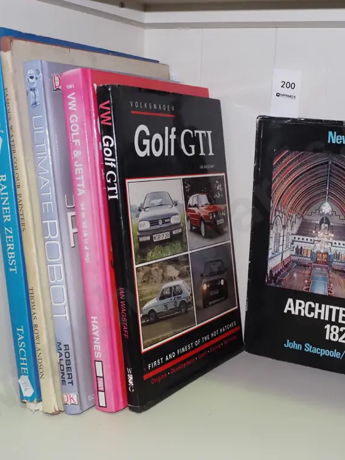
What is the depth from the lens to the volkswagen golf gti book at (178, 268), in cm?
62.2
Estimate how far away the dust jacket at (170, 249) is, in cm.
62.2
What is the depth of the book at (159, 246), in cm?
62.2
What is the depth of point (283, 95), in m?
0.694
